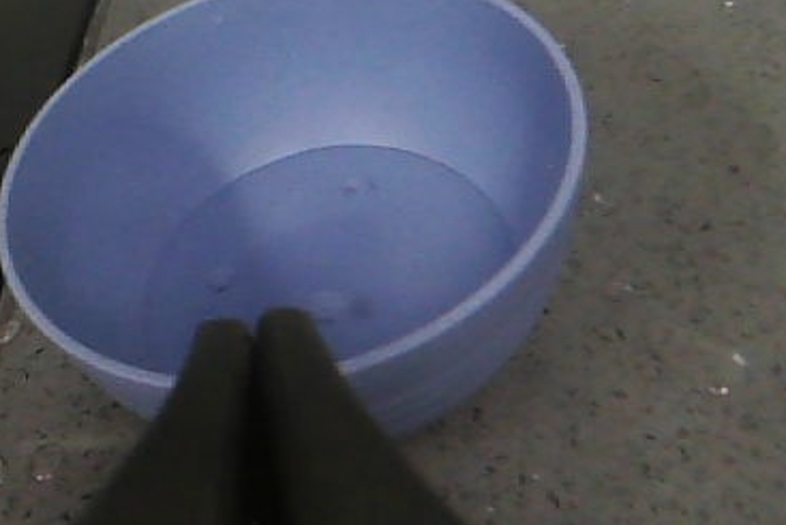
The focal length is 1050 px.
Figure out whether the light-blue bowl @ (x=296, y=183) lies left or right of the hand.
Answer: Right.
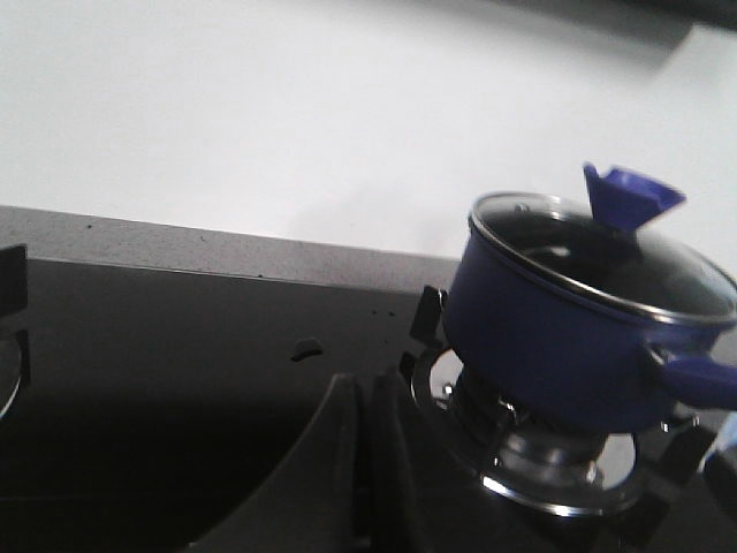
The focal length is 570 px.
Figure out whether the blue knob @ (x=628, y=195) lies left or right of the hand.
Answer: Right.
